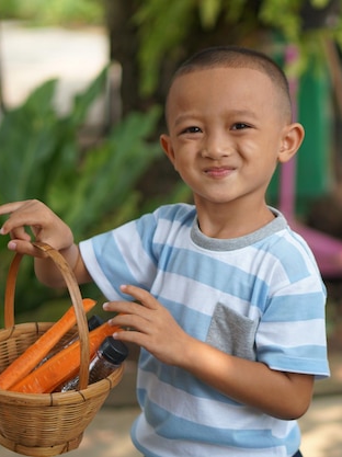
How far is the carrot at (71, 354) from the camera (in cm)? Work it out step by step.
Edges: (29, 393), (117, 326)
Real span ≈ 21.5 cm
Span in the image = √((117 − 29)² + (393 − 326)²) = 111 px
Focal length ≈ 1030 px
Depth = focal length × real span / span in the image = 1030 × 21.5 / 111 = 199.5 cm
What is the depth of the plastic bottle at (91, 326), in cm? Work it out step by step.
Edges: (39, 363), (102, 321)
Real span ≈ 15.5 cm
Span in the image = √((102 − 39)² + (363 − 321)²) = 76 px
Depth = focal length × real span / span in the image = 1030 × 15.5 / 76 = 210.1 cm
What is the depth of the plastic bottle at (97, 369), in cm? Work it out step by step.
Edges: (113, 337), (63, 392)
Real span ≈ 14.4 cm
Span in the image = √((113 − 63)² + (392 − 337)²) = 74 px
Depth = focal length × real span / span in the image = 1030 × 14.4 / 74 = 200.4 cm
